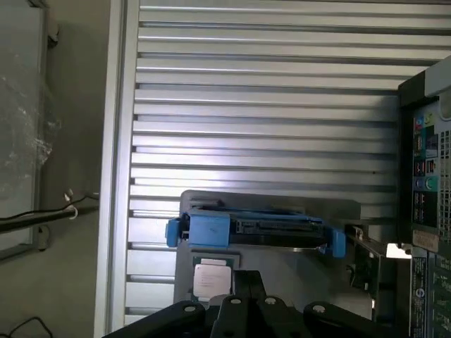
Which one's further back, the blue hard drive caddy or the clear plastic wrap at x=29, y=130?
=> clear plastic wrap
